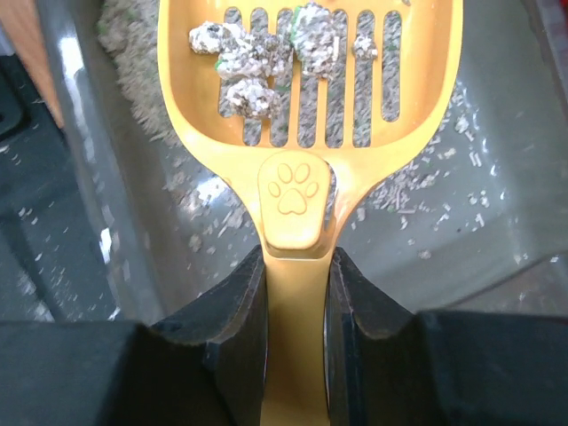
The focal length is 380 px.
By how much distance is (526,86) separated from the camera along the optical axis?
20.6 cm

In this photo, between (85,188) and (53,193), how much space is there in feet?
0.334

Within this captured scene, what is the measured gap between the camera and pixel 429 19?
13.7 centimetres

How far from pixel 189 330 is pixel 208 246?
0.600 ft

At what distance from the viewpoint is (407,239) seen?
253mm

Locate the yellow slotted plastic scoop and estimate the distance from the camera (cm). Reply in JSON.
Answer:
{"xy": [296, 191], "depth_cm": 11.3}

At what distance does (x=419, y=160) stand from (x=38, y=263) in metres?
0.260

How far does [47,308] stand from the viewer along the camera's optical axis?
247 millimetres

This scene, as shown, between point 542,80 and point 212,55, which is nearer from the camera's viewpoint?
point 212,55

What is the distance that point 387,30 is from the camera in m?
0.144

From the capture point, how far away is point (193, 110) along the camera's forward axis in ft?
0.451

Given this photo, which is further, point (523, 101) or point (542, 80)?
point (523, 101)

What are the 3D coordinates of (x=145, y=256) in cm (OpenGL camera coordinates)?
(-6.2, -2.0, -17.1)

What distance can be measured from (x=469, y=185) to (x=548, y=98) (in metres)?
0.078

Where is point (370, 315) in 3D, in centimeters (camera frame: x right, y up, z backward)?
(1.8, -2.2, -8.0)

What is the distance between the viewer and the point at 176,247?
0.248 m

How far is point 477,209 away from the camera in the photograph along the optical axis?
0.255 m

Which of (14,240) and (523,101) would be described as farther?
(14,240)
